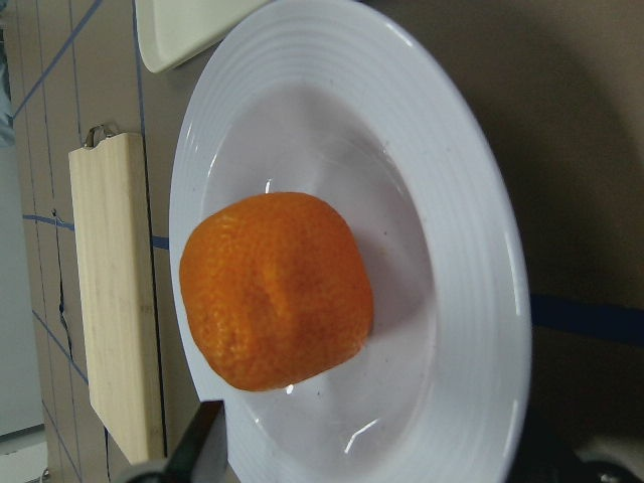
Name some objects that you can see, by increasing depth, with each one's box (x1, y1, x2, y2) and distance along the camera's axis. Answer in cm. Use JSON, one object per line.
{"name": "white plastic tray", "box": [136, 0, 269, 73], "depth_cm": 32.6}
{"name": "wooden cutting board", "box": [69, 133, 163, 464], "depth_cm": 44.9}

